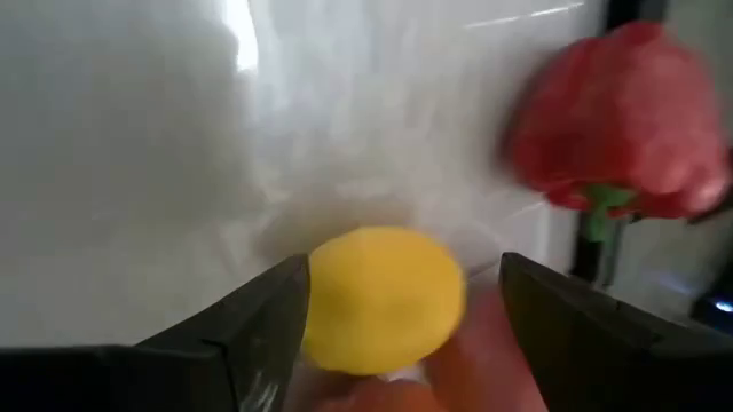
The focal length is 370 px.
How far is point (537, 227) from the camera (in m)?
0.201
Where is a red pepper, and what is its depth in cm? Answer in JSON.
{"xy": [620, 136], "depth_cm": 13.1}
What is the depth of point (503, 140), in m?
0.171
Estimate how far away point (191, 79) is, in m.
0.109
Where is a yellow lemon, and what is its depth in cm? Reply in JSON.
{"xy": [384, 300], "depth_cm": 12.0}
